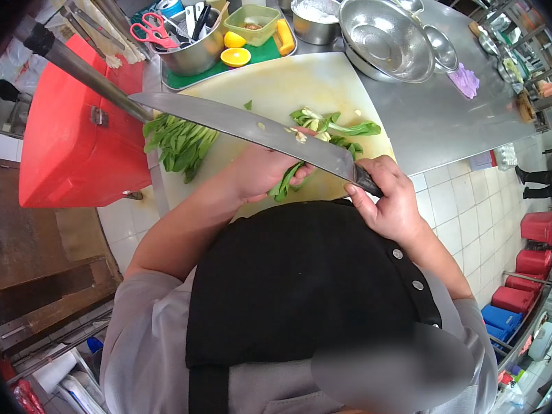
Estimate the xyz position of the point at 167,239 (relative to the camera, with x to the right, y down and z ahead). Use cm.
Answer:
(-14.8, 4.3, 26.1)

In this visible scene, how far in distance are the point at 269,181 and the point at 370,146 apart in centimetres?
26.7

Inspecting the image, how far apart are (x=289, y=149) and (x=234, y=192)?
8.8 centimetres

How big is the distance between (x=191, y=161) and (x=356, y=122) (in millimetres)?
341

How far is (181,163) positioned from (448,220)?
1.73 metres

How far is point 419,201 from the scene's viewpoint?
1250 mm

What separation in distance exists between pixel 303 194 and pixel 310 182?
0.03 meters

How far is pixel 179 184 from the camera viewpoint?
15.67 inches

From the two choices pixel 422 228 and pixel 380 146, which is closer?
pixel 422 228

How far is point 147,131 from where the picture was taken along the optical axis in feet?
1.26

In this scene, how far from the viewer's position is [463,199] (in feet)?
4.03

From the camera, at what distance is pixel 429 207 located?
4.056 ft

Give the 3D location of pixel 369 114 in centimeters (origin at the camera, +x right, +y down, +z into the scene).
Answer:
(20.1, -20.3, 39.9)

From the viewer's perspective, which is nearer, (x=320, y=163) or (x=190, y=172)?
(x=320, y=163)

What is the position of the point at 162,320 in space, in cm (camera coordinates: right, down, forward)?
(-9.4, 9.2, 13.8)

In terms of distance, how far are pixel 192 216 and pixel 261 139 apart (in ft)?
0.46

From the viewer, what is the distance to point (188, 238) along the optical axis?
0.26 meters

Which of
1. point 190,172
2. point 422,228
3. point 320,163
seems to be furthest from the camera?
point 190,172

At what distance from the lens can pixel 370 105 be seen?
0.41 meters

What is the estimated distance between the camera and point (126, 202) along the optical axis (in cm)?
118.0

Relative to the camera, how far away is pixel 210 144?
38.3 cm

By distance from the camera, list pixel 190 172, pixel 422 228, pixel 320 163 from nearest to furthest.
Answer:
pixel 320 163, pixel 422 228, pixel 190 172
